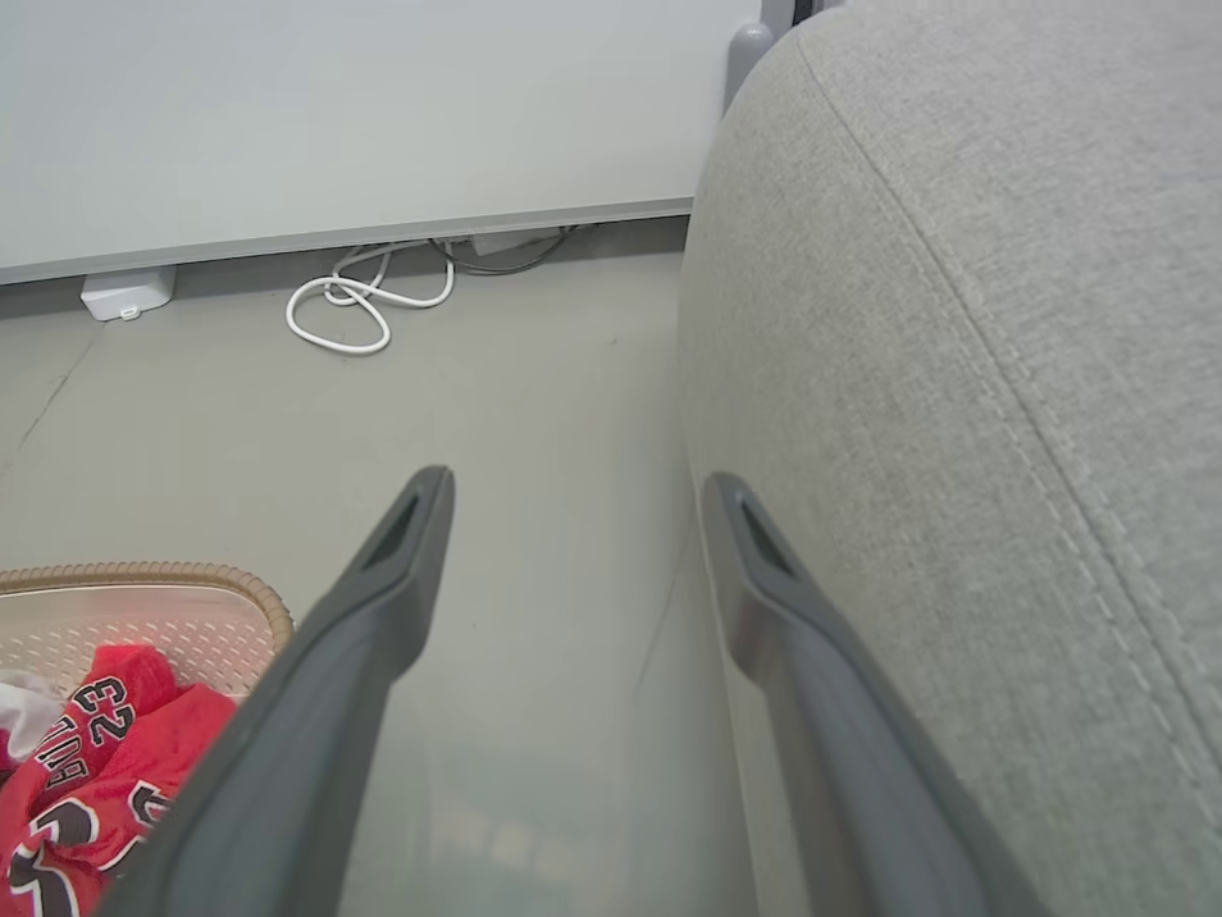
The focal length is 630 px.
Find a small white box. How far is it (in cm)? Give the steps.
Location: (127, 292)
Edges: (83, 302), (173, 288)
Span in pixels = √((173 − 83)² + (302 − 288)²) = 91 px
Actual span ≈ 9.9 cm
Depth = focal length × actual span / span in pixels = 630 × 9.9 / 91 = 68.5 cm
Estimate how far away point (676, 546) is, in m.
0.502
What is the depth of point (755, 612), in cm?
7.8
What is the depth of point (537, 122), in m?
0.597
